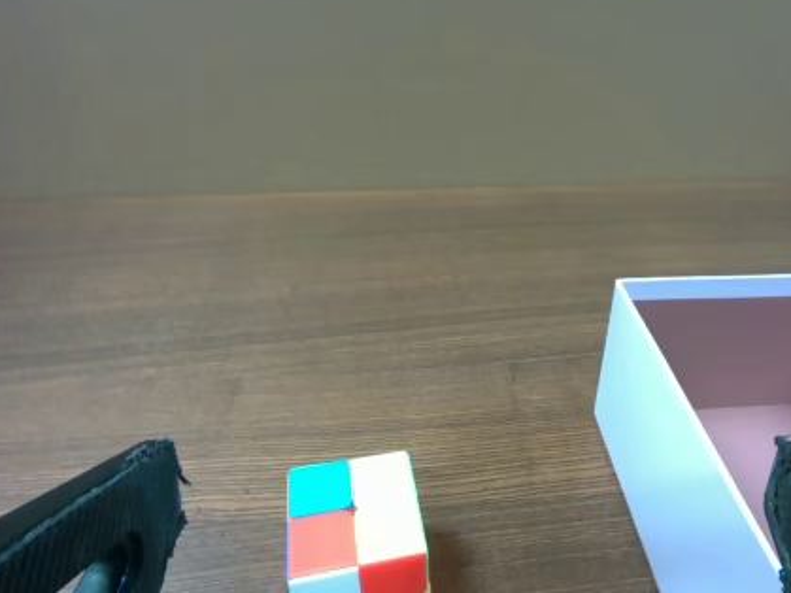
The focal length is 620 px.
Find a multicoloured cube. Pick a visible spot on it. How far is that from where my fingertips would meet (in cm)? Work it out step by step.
Where the fingertips would meet: pixel (470, 471), depth ≈ 9.5 cm
Multicoloured cube: pixel (355, 533), depth ≈ 22.4 cm
Forward = object depth − fingertip depth = 22.4 − 9.5 = 12.9 cm
Right of the fingertips ≈ -4.3 cm
Down from the fingertips ≈ 6.8 cm
Straight-line distance = √(forward² + right² + down²) = √(12.9² + (-4.3)² + 6.8²) = 15.2 cm
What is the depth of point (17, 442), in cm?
32.0
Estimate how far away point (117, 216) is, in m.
0.551
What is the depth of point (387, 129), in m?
0.595
